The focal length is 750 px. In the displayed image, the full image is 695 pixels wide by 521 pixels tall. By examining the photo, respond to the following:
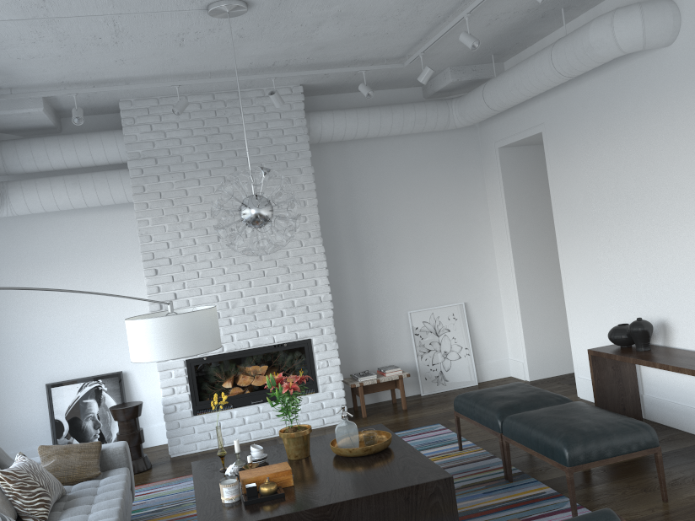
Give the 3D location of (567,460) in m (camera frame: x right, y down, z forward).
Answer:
(1.19, 1.08, 4.03)

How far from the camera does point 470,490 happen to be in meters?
4.77

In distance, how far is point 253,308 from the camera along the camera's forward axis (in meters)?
6.90

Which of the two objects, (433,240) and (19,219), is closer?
(19,219)

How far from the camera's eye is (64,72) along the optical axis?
5.56 metres

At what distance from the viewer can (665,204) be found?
5.24 meters

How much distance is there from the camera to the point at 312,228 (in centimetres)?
704

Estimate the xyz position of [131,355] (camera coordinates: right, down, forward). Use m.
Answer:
(-1.01, 0.44, 3.51)

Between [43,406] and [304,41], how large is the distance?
417 cm

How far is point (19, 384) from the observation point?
22.9ft

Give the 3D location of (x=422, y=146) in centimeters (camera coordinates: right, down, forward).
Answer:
(80, -121, 792)

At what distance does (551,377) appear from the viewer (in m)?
7.79

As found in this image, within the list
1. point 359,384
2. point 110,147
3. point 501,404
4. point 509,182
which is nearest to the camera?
point 501,404

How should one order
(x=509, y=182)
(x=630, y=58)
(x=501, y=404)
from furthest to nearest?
(x=509, y=182)
(x=630, y=58)
(x=501, y=404)

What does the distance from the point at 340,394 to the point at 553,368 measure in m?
2.35

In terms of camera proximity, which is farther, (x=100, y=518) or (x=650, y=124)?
(x=650, y=124)

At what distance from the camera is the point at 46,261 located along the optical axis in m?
7.06

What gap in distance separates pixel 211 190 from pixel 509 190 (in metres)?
3.06

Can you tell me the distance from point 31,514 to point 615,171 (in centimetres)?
462

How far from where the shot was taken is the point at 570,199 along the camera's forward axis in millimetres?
6449

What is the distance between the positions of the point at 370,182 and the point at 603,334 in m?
2.84

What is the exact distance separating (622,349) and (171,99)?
437 centimetres

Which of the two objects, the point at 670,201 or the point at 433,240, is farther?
the point at 433,240
